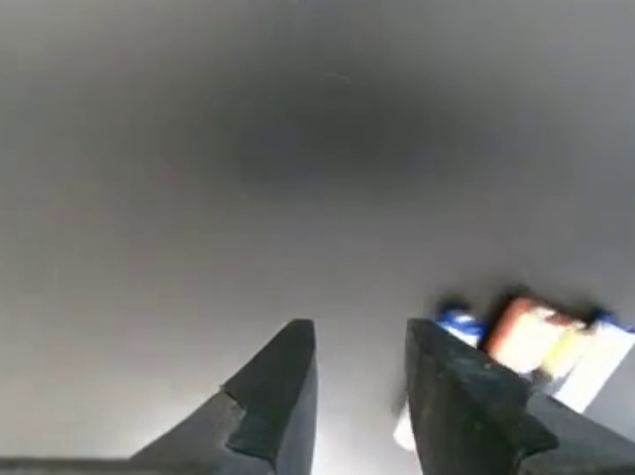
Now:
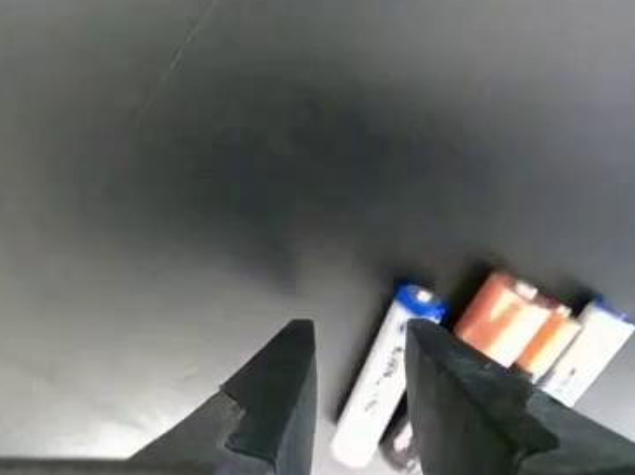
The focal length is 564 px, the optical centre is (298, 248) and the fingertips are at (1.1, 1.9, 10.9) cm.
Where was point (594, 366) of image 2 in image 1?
[602, 373]
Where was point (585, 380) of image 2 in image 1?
[595, 386]
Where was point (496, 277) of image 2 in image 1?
[521, 299]
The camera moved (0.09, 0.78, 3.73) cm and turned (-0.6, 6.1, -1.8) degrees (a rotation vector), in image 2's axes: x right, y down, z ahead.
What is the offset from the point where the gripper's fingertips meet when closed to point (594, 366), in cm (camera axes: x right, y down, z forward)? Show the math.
Same point in image 1: (602, 373)
Lens distortion: small
Corrected for the turn = (602, 373) rotated by (0.6, -6.1, 1.8) degrees = (524, 369)
Parallax in x = 524 − 594 = -70 px
Pixels from centre = 524 − 298 = 226 px
Depth = (focal length × move right − pixels from centre × move ahead) / parallax = (564 × 0.09 − 226 × 3.73) / (-70) = (50.76 − 842.98) / (-70) = -792.22 / (-70) = 11.3 cm
Right of the camera = (x − centre x) × depth / focal length = (594 − 298) × 11.3 / 564 = 5.9 cm
Down from the camera = (y − centre y) × depth / focal length = (366 − 248) × 11.3 / 564 = 2.4 cm
From the fingertips = (right, down, depth) − fingertips = (5.9, 2.4, 11.3) − (1.1, 1.9, 10.9) = (4.8, 0.5, 0.4) cm
Is that point where the fingertips would close? maybe
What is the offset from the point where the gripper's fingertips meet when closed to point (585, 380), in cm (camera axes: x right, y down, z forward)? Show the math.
Same point in image 1: (595, 386)
Lens distortion: small
Corrected for the turn = (595, 386) rotated by (0.6, -6.1, 1.8) degrees = (517, 381)
Parallax in x = 517 − 585 = -68 px
Pixels from centre = 517 − 298 = 219 px
Depth = (focal length × move right − pixels from centre × move ahead) / parallax = (564 × 0.09 − 219 × 3.73) / (-68) = (50.76 − 816.87) / (-68) = -766.11 / (-68) = 11.3 cm
Right of the camera = (x − centre x) × depth / focal length = (585 − 298) × 11.3 / 564 = 5.8 cm
Down from the camera = (y − centre y) × depth / focal length = (380 − 248) × 11.3 / 564 = 2.6 cm
From the fingertips = (right, down, depth) − fingertips = (5.8, 2.6, 11.3) − (1.1, 1.9, 10.9) = (4.7, 0.7, 0.4) cm
Is that point where the fingertips would close? maybe
